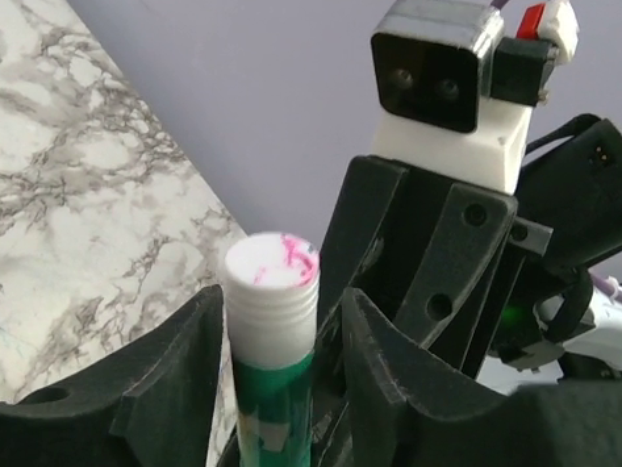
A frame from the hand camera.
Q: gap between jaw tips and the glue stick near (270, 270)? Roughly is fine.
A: About 5cm straight-line.
